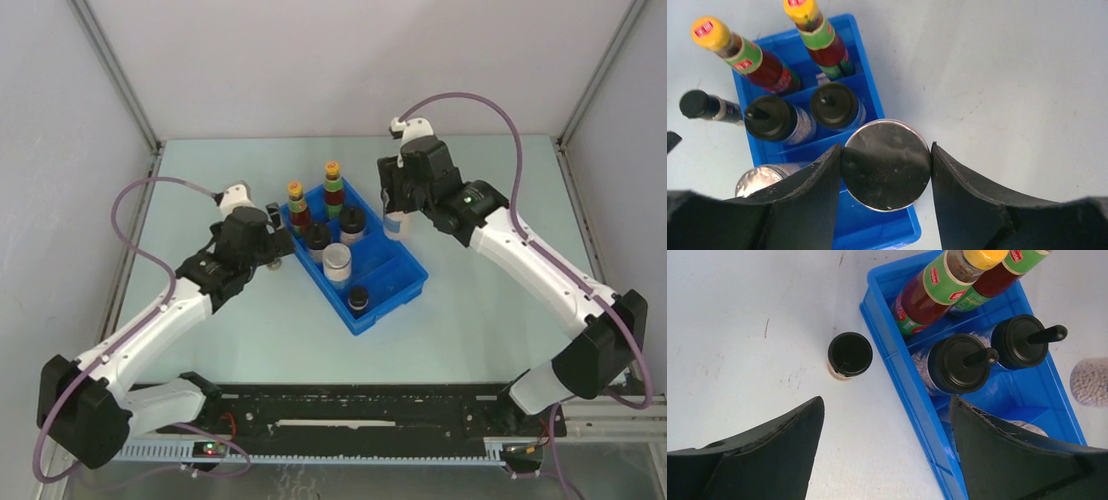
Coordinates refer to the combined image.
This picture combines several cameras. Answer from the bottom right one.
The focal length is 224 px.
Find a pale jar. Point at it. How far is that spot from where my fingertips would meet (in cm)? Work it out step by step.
Where the fingertips would meet: pixel (886, 402), depth ≈ 14.9 cm
Pale jar: pixel (1089, 381), depth ≈ 24.6 cm
Ahead = object depth − fingertip depth = 24.6 − 14.9 = 9.7 cm
Right of the fingertips ≈ 22.5 cm
Down from the fingertips ≈ -1.1 cm
Total distance = √(ahead² + right² + down²) = √(9.7² + 22.5² + (-1.1)²) = 24.5 cm
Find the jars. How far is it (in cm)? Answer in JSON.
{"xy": [957, 364], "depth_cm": 22.1}
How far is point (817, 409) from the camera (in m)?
0.135
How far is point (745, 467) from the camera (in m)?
0.068
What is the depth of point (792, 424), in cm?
10.1
